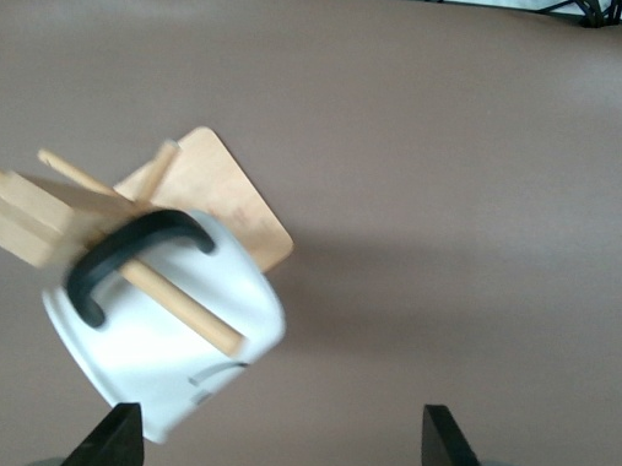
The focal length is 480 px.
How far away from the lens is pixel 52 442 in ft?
1.620

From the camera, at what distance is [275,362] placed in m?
0.511

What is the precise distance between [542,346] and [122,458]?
513 millimetres

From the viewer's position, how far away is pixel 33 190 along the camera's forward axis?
17.0cm

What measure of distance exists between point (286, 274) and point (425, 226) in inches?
6.33

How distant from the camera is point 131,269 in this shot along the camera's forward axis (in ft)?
0.624

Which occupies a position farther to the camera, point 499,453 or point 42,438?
point 499,453

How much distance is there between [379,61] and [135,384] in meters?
0.428

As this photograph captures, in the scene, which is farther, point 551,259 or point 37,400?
point 551,259

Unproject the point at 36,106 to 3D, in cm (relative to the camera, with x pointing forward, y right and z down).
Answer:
(49.7, -28.6, -13.2)

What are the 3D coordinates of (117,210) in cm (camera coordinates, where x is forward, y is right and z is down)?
(22.7, -9.3, -1.1)

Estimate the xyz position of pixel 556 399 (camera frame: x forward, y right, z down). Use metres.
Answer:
(0.532, 0.281, 0.190)

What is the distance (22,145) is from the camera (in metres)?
0.496

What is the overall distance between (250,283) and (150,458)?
0.382 m

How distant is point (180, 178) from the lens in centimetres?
49.7

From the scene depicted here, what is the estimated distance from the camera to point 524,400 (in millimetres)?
529

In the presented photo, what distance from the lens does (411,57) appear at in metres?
0.525

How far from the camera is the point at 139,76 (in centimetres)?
50.5

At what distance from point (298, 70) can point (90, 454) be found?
463 mm

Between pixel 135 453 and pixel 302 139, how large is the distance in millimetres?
411
